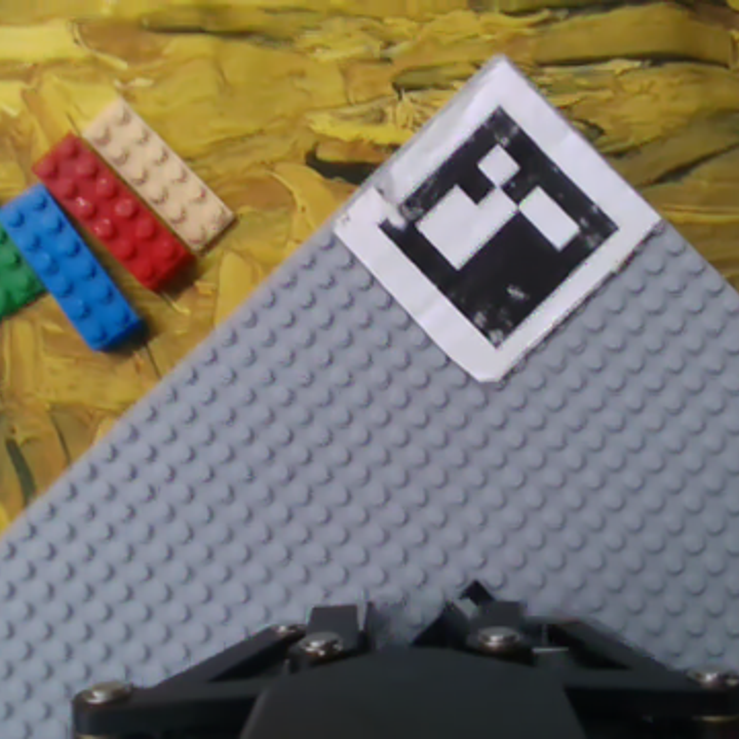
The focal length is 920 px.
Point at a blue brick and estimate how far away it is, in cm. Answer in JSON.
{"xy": [54, 247], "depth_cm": 26.7}
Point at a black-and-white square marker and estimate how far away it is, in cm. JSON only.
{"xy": [499, 218], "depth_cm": 27.2}
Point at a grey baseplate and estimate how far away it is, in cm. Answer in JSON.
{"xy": [664, 491], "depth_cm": 26.9}
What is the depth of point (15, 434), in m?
0.28
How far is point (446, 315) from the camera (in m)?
0.27
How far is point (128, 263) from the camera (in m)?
0.27
